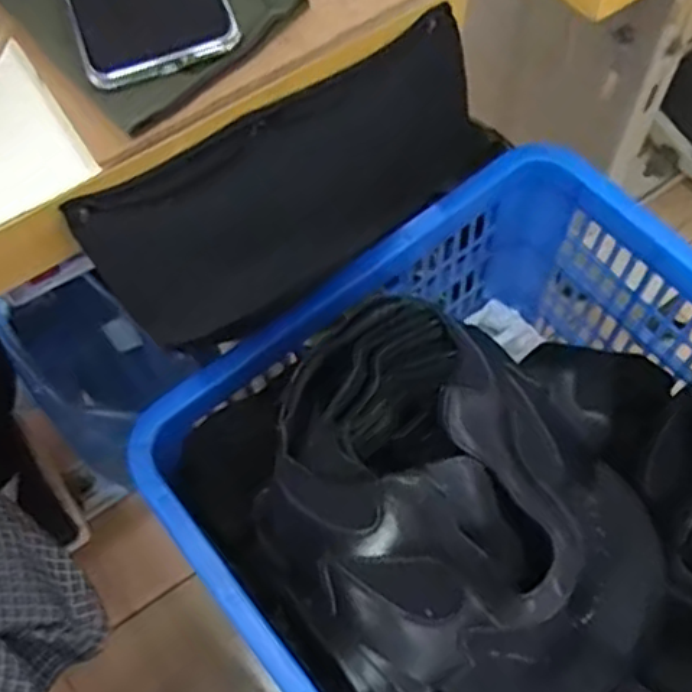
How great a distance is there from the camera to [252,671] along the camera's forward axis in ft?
3.483

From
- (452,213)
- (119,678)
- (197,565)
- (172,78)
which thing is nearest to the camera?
(172,78)

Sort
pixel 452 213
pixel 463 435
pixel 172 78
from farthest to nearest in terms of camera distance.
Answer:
pixel 452 213
pixel 463 435
pixel 172 78

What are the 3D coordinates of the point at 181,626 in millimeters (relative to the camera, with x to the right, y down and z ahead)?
(-217, 369, 1072)

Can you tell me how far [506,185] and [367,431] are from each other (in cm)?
29.0

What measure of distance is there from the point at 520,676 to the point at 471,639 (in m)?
0.040

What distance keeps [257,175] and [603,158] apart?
0.635 meters

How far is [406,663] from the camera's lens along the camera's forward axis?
1.527 ft

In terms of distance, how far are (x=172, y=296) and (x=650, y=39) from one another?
614 mm

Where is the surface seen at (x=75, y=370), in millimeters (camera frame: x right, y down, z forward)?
(-220, 20, 665)

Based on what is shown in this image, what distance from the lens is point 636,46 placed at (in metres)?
0.848

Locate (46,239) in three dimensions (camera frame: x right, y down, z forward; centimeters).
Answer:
(-15.5, -5.5, 42.5)

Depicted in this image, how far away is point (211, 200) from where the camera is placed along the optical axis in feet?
1.469

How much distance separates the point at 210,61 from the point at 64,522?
31.15 inches

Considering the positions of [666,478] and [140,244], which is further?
[666,478]

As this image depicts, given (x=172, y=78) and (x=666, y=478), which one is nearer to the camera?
(x=172, y=78)

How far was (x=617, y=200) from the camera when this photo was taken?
62.2 centimetres

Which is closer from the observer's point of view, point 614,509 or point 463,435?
point 463,435

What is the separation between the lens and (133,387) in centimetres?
68.5

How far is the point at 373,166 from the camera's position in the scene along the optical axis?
489mm

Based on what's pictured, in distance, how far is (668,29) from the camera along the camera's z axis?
0.807 metres

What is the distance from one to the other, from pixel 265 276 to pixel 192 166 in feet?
0.245

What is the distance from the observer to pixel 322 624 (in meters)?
0.492
